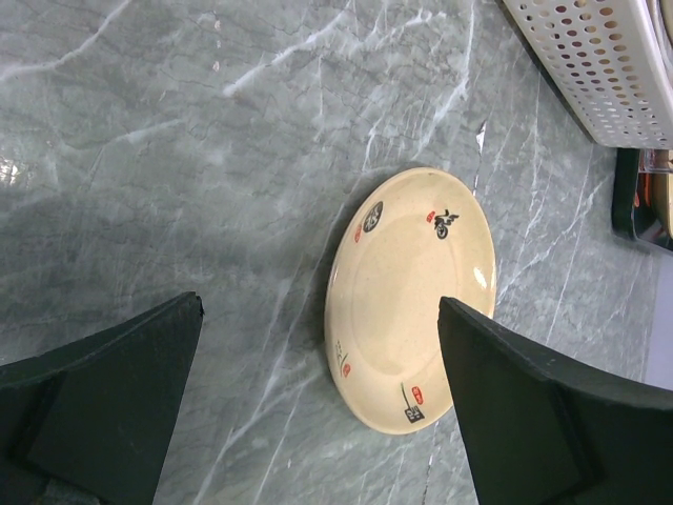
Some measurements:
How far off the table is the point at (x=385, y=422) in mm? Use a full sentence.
The point at (x=385, y=422) is 16mm above the table.
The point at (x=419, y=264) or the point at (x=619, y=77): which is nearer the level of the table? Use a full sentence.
Of the point at (x=419, y=264) and the point at (x=619, y=77), the point at (x=419, y=264) is lower.
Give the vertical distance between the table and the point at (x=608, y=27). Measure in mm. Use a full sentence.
The point at (x=608, y=27) is 65mm above the table.
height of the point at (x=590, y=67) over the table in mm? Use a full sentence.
Relative to the table, the height of the point at (x=590, y=67) is 43mm.
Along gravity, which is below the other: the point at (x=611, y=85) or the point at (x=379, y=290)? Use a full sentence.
The one that's lower is the point at (x=379, y=290).
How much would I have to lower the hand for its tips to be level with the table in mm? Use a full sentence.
To bring its tips level with the table, the hand must descend 46mm.
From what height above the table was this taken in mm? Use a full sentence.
The camera is 161mm above the table.
